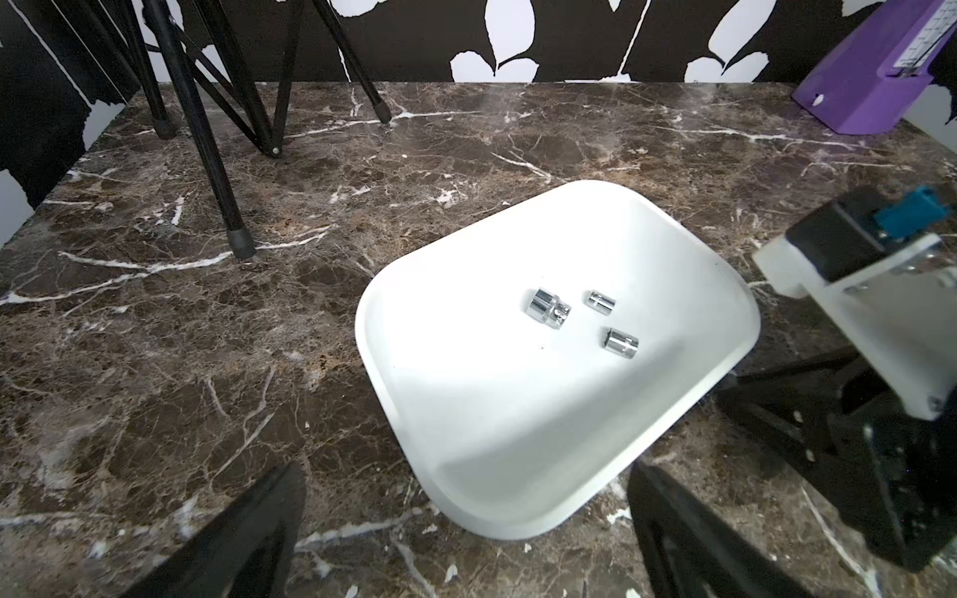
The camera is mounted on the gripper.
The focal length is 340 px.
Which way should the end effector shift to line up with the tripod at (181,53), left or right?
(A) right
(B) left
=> (B) left
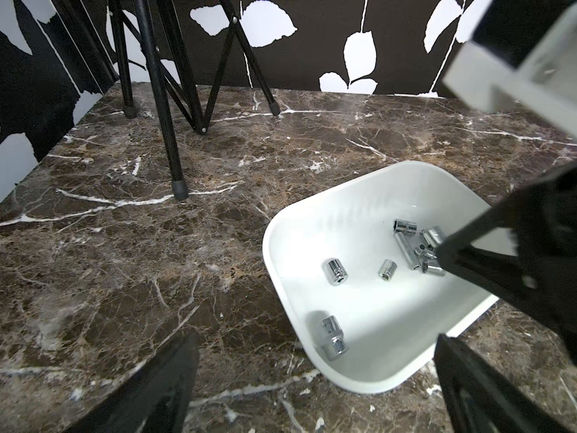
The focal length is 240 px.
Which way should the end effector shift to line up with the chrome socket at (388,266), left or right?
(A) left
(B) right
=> (B) right
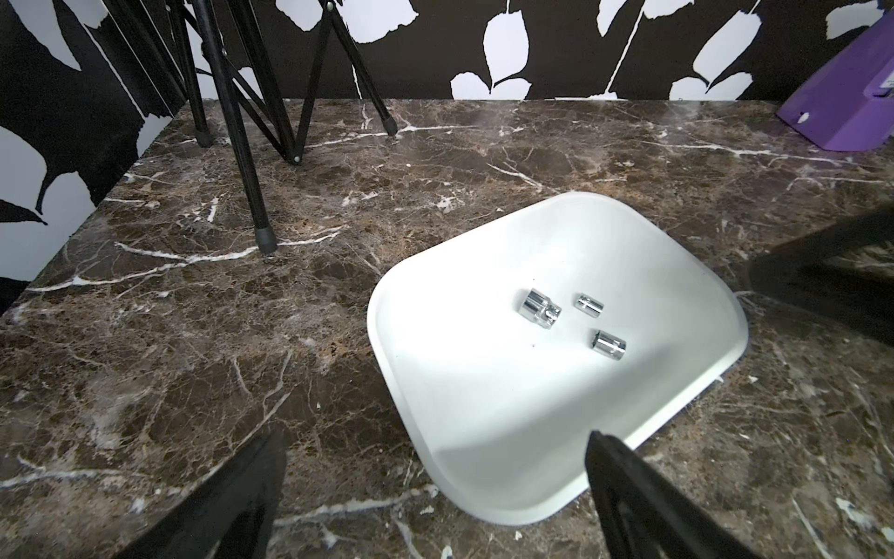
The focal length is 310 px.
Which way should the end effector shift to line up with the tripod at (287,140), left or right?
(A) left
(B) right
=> (A) left
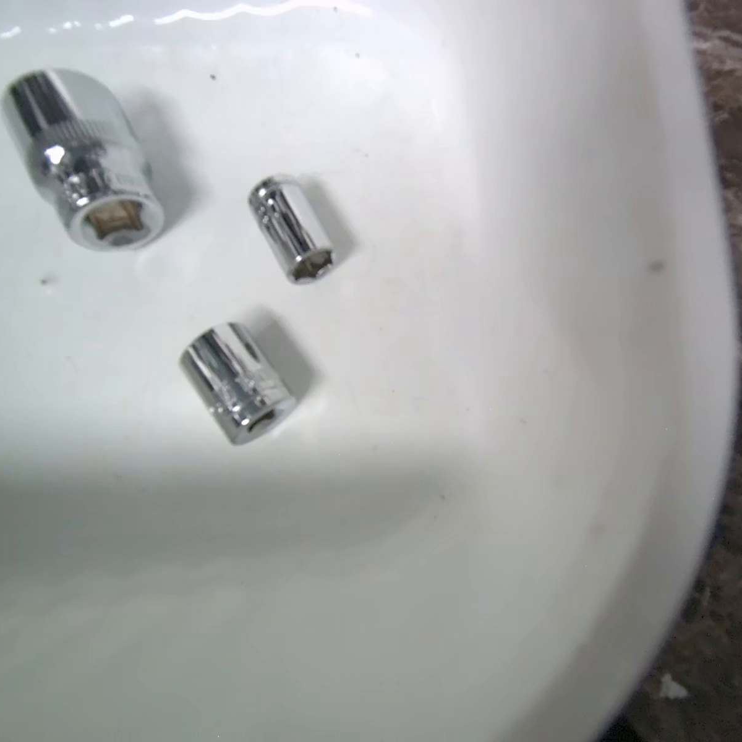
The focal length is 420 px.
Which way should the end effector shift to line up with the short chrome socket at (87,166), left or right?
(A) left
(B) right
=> (A) left
